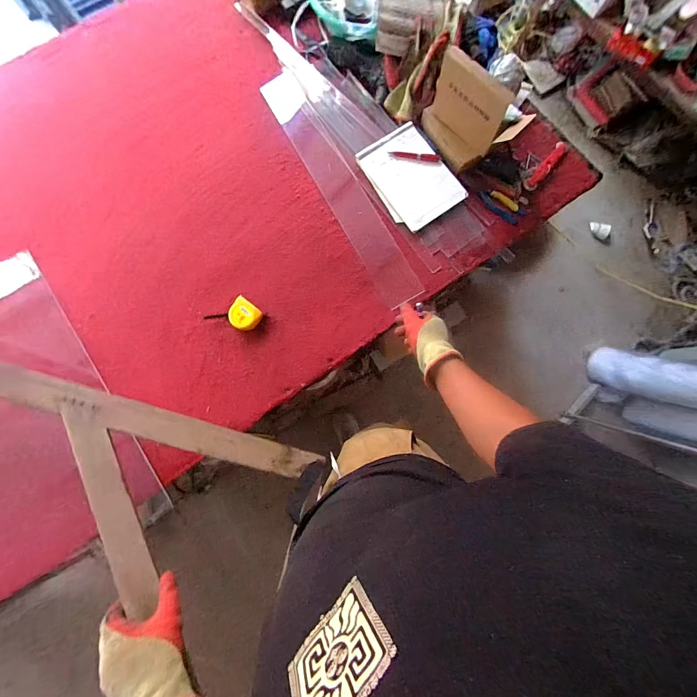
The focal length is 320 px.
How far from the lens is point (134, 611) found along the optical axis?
0.495 m

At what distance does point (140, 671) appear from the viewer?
450mm

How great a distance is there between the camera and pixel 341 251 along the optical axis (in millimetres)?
799

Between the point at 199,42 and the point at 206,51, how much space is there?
4.4 centimetres

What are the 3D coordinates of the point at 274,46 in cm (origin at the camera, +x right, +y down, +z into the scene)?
(-21.9, -89.2, 93.5)

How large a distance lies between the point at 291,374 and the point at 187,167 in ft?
2.099

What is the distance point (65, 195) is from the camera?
0.832 metres

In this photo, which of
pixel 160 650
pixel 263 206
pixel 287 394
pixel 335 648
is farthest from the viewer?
pixel 263 206

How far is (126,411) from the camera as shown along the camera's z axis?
0.614 meters

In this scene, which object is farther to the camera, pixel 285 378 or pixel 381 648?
pixel 285 378

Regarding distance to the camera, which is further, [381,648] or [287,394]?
[287,394]

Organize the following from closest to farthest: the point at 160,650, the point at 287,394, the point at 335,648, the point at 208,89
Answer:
the point at 335,648 < the point at 160,650 < the point at 287,394 < the point at 208,89

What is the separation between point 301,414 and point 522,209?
1141 mm

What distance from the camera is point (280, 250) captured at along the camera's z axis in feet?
2.634

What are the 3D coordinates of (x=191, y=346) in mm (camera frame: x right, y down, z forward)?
(-370, -5, 747)

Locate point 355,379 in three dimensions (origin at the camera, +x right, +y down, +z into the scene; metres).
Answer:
(0.032, 0.148, 1.531)

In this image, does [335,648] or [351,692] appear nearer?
[351,692]

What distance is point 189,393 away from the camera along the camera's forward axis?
724 millimetres

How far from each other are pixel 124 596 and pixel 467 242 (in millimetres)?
980

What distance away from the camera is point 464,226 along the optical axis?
2.659 feet

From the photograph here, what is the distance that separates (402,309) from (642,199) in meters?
2.305

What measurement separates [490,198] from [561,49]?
2.055 m

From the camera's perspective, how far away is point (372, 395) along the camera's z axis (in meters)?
1.550
